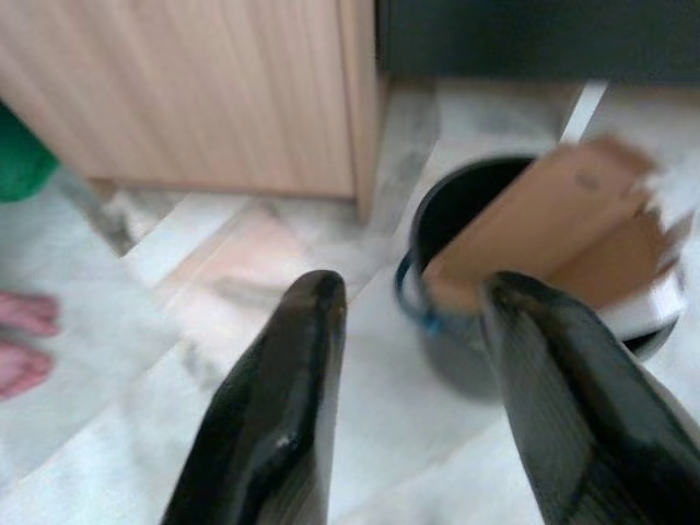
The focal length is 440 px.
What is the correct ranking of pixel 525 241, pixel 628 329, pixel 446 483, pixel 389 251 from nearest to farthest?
pixel 628 329 → pixel 525 241 → pixel 446 483 → pixel 389 251

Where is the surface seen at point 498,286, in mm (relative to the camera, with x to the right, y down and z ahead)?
(30, 6, 88)

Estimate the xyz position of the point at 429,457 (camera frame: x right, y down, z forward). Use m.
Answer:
(0.123, 0.306, 0.663)

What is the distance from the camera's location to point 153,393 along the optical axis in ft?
2.436

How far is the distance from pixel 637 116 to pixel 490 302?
3.377ft

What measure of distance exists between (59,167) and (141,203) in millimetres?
236

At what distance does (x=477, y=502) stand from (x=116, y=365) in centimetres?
63.0

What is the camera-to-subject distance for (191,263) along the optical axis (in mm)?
849

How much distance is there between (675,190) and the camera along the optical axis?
0.829m

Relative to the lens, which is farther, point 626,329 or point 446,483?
point 446,483

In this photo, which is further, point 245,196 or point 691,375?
point 245,196

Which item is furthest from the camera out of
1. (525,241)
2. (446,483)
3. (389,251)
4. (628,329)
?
(389,251)

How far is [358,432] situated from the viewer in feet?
2.253

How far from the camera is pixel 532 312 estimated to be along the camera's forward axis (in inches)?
2.91

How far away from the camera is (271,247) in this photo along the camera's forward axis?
0.849m

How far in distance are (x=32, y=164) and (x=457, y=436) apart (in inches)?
39.84

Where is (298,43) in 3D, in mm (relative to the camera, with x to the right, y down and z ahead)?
(-56, -238, 497)

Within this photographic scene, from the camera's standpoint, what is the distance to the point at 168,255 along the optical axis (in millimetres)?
861

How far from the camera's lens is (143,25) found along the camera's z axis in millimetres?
508

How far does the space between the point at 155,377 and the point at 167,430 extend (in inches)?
3.65

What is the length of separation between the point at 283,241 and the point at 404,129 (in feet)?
1.160

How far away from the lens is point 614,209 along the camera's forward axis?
49.0 cm

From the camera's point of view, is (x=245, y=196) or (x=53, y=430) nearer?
(x=53, y=430)
